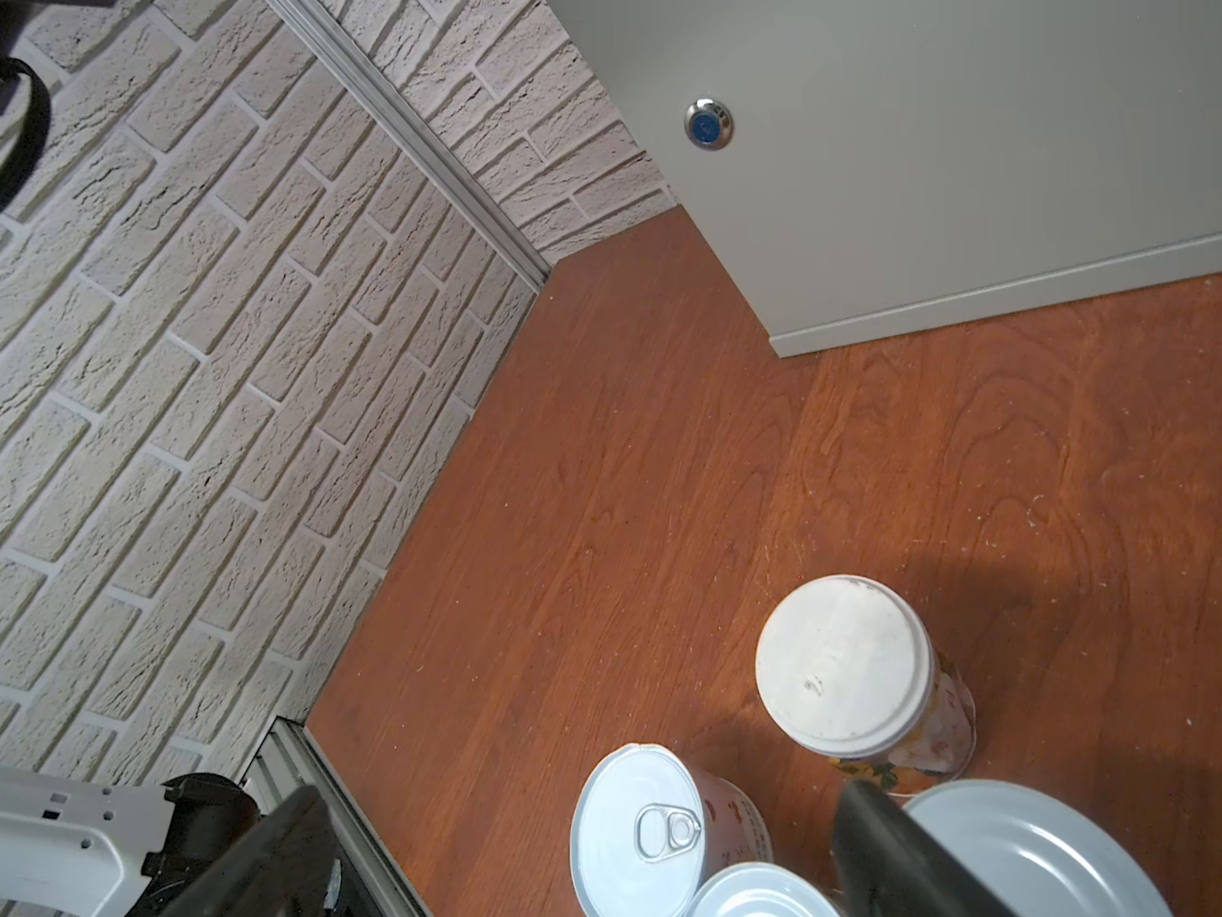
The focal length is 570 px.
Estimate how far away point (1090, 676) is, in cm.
22.3
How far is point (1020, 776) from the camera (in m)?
0.222
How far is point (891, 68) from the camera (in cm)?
25.2
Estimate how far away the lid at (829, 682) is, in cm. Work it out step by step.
Physical size ≈ 6.4 cm
Opposite edges: (783, 729), (907, 605)
Size in pixels = √((907 − 783)² + (729 − 605)²) = 175 px
Distance from the camera = focal length × physical size / size in pixels = 570 × 6.4 / 175 = 20.8 cm
